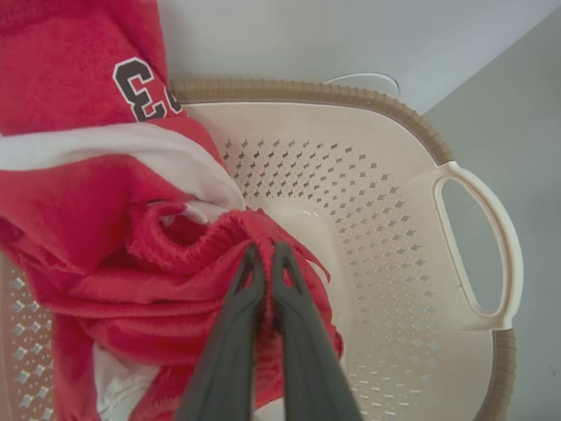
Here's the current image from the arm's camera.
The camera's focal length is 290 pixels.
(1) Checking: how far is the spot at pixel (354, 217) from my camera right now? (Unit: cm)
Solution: The depth is 26.6 cm.
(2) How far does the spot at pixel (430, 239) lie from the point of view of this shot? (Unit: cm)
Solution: Around 20.6 cm.
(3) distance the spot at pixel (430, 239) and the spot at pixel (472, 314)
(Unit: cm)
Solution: roughly 5.5 cm
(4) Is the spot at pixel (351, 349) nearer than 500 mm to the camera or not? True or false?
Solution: True
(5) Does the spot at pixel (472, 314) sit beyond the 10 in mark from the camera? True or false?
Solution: False
